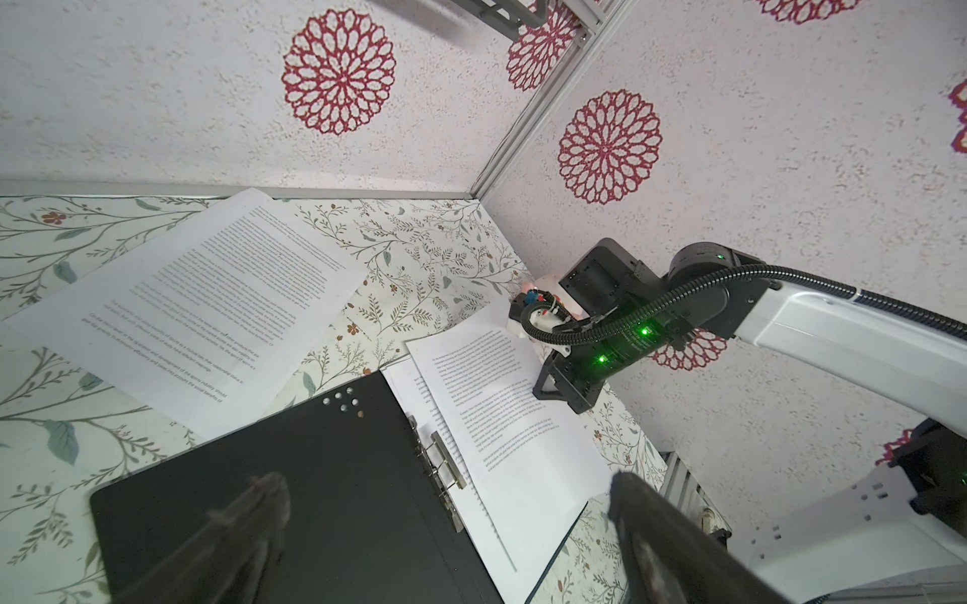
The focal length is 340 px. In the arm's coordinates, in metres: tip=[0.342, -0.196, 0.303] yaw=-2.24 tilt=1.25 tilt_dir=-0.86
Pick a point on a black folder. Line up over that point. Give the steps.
Black folder: at (374, 542)
Where the gripper would land: (273, 584)
Gap right in the picture ~ 0.084 m
Gap up in the picture ~ 0.034 m
Picture right, in the arm's axes = (cos(yaw), sin(yaw)) = (cos(-2.24), sin(-2.24)) = (-0.620, -0.784)
Picture up, in the arm's axes = (-sin(yaw), cos(yaw)) = (0.784, -0.620)
Move = gap right * picture right + gap up * picture up = 0.084 * (-0.620, -0.784) + 0.034 * (0.784, -0.620) = (-0.025, -0.087) m
Goal = tip + move = (0.342, -0.196) + (-0.025, -0.087) = (0.317, -0.283) m
Distance to move = sqrt((-0.025)**2 + (-0.087)**2) = 0.091 m
Lined up to begin with (within 0.02 m)? 0.091 >= 0.02, so no
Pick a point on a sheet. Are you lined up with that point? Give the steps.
Sheet: at (196, 321)
Where the gripper would land: (273, 584)
Gap right in the picture ~ -0.145 m
Gap up in the picture ~ 0.204 m
Picture right, in the arm's axes = (cos(yaw), sin(yaw)) = (cos(-2.24), sin(-2.24)) = (-0.620, -0.784)
Picture up, in the arm's axes = (-sin(yaw), cos(yaw)) = (0.784, -0.620)
Move = gap right * picture right + gap up * picture up = -0.145 * (-0.620, -0.784) + 0.204 * (0.784, -0.620) = (0.250, -0.013) m
Goal = tip + move = (0.342, -0.196) + (0.250, -0.013) = (0.592, -0.209) m
Distance to move = sqrt(0.250**2 + (-0.013)**2) = 0.250 m
Lined up (within 0.02 m)? 0.250 >= 0.02, so no
